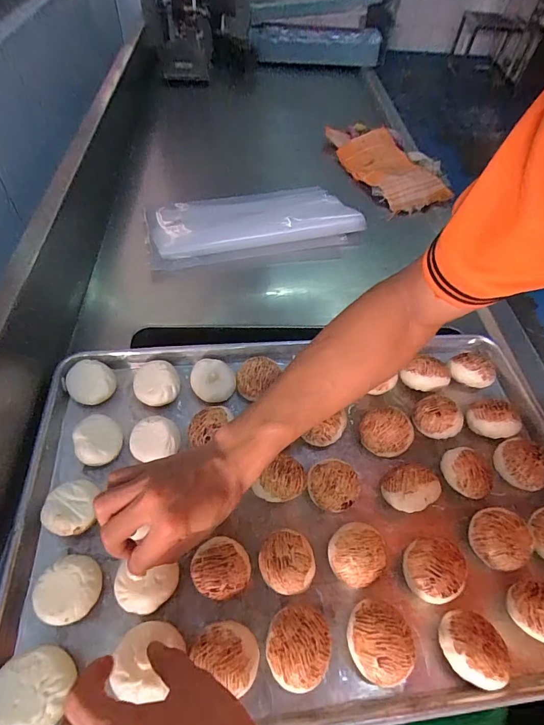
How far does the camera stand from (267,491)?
1.277 ft

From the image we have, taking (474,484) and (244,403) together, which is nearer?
(474,484)

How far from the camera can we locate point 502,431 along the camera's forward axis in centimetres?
47.1

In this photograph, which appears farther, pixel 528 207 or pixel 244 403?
pixel 244 403

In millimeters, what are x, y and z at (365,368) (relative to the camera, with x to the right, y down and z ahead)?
(89, 7, 365)

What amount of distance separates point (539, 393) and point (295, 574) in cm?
43.1

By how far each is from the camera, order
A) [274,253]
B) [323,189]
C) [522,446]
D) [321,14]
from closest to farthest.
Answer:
[522,446] → [274,253] → [323,189] → [321,14]

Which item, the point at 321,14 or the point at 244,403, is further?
the point at 321,14

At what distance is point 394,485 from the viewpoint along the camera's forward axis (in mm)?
402

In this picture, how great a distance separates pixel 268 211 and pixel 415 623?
0.689 metres

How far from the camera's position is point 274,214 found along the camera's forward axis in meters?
0.747

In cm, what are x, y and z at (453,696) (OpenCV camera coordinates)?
(15.1, 28.0, 30.5)

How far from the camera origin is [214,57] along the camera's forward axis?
1.391 meters

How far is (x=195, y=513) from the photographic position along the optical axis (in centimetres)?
29.1

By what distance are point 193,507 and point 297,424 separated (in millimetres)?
114

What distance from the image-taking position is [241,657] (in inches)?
11.67

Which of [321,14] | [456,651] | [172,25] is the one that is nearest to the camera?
[456,651]

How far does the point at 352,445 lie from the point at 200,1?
147.2cm

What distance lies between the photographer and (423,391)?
0.512 meters

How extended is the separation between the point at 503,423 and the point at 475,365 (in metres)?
0.088

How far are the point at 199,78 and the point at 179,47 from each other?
0.408ft

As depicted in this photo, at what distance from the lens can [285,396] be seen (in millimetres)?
346

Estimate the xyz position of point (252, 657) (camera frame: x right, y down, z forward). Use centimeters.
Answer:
(-1.6, 24.1, 30.0)
